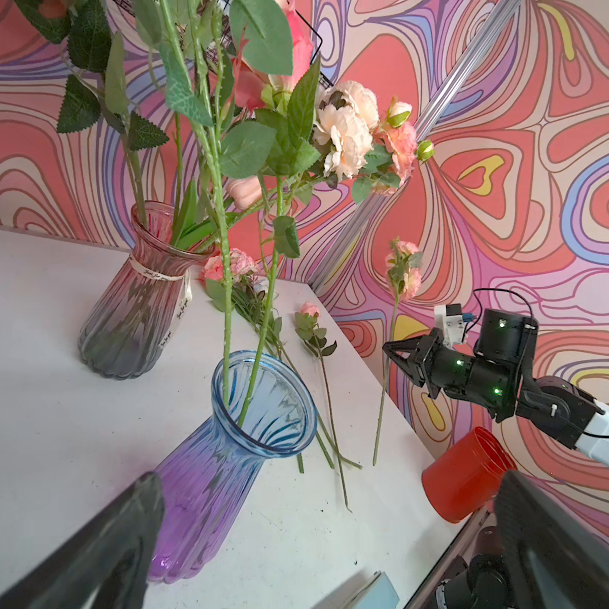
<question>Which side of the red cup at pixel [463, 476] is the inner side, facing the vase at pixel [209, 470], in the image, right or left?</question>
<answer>Left.</answer>
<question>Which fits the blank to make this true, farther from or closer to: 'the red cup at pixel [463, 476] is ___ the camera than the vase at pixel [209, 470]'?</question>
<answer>Farther from.</answer>
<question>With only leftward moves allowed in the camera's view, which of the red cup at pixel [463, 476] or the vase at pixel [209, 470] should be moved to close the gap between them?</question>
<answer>The red cup.</answer>
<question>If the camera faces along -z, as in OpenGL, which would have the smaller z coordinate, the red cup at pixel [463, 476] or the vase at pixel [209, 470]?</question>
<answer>The red cup.</answer>
